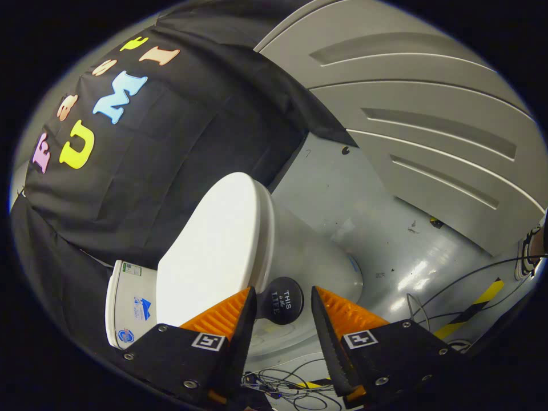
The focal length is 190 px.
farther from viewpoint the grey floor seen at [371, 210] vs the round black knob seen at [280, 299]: the grey floor
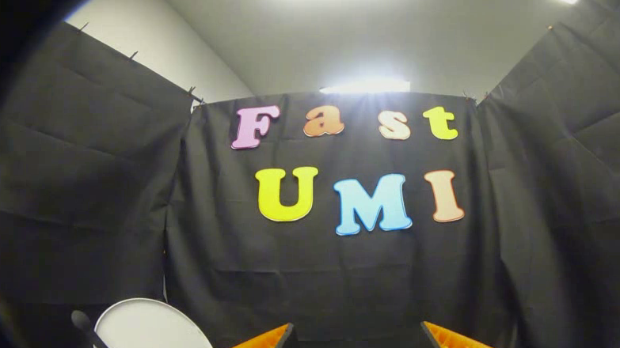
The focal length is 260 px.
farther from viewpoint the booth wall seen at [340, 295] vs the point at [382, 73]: the point at [382, 73]
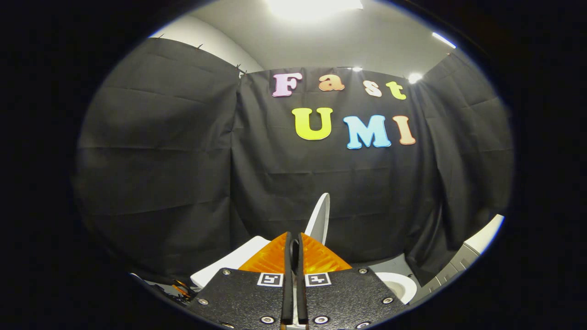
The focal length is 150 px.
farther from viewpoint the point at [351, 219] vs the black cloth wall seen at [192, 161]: the point at [351, 219]
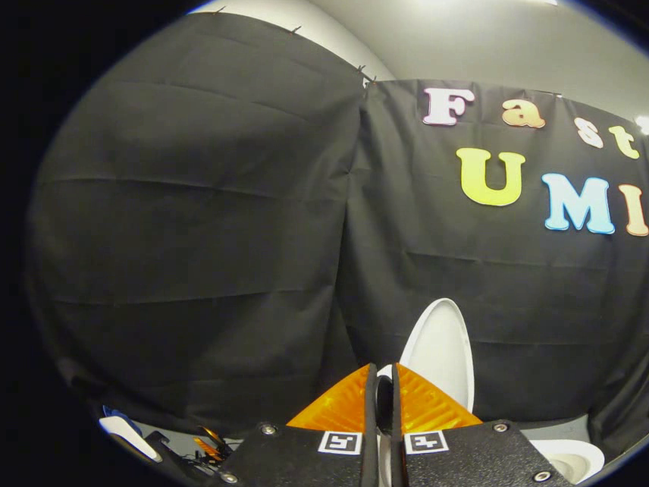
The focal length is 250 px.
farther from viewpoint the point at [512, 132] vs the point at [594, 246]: the point at [512, 132]
